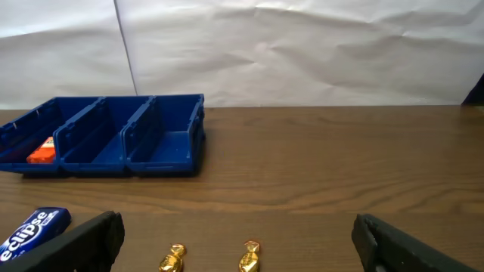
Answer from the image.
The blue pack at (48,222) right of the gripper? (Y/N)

N

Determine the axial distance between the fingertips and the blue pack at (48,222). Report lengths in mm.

126 millimeters

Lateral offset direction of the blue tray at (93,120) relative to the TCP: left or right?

left

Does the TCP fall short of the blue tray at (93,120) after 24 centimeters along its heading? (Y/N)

Y

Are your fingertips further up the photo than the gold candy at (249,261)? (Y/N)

Y

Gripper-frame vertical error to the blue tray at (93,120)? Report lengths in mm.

down 105 millimeters

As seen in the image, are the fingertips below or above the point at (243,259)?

above

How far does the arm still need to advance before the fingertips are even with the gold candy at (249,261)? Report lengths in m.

0.094 meters

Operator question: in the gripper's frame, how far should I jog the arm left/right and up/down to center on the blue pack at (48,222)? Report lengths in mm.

left 225 millimeters and down 146 millimeters

